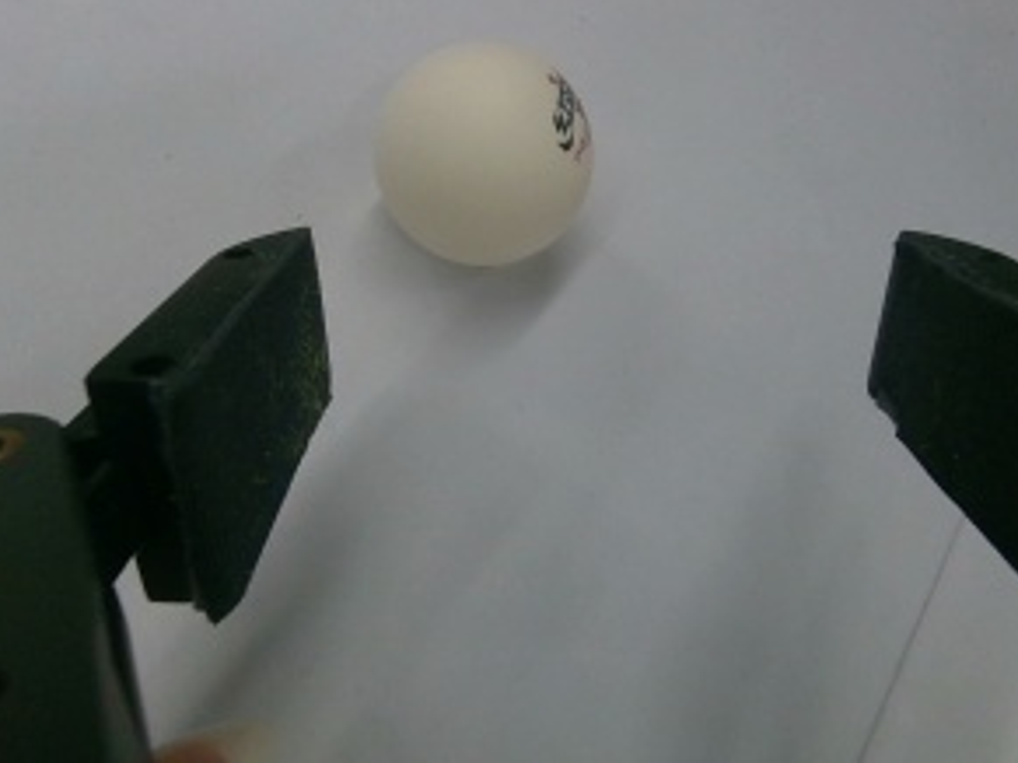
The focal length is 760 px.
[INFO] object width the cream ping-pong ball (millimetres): 37
